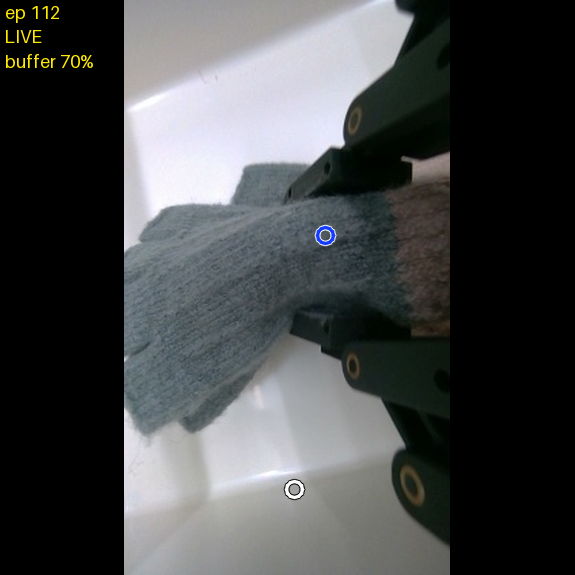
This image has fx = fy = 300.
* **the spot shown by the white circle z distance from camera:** 13 cm
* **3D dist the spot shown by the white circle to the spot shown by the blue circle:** 12 cm
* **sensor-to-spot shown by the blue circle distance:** 8 cm
